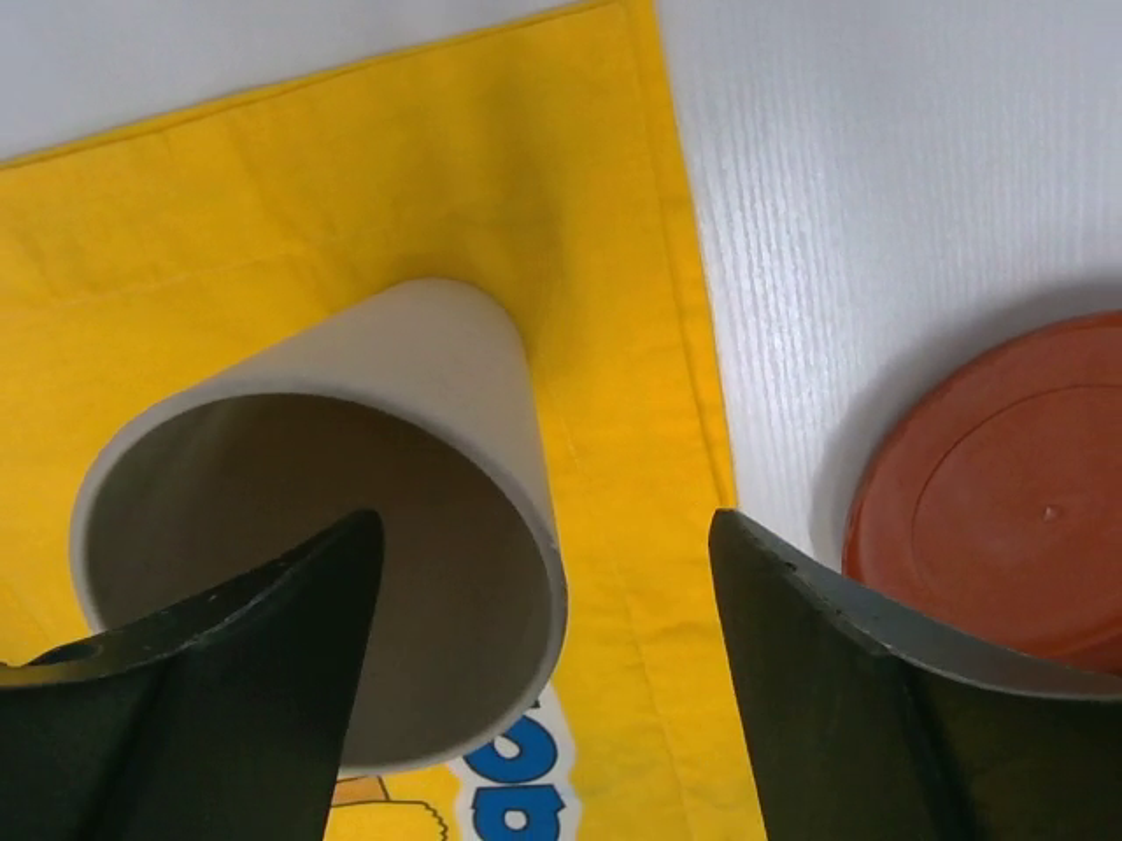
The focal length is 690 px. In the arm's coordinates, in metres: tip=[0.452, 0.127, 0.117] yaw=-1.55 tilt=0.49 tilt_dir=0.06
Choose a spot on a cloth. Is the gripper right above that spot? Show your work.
Cloth: at (504, 158)
Going straight down, the gripper lands at: (543, 519)
Gap right in the picture ≈ -0.015 m
Gap up in the picture ≈ 0.072 m
Picture right, in the arm's axes = (cos(yaw), sin(yaw)) = (cos(-1.55), sin(-1.55)) = (0.021, -1.000)
Picture up, in the arm's axes = (-sin(yaw), cos(yaw)) = (1.000, 0.021)
Move = gap right × picture right + gap up × picture up = -0.015 × (0.021, -1.000) + 0.072 × (1.000, 0.021) = (0.072, 0.017) m
New position = tip + move = (0.452, 0.127) + (0.072, 0.017) = (0.524, 0.144) m
Length of the move = √(0.072² + 0.017²) = 0.074 m
Lined up (within 0.02 m)? 0.074 ≥ 0.02, so no
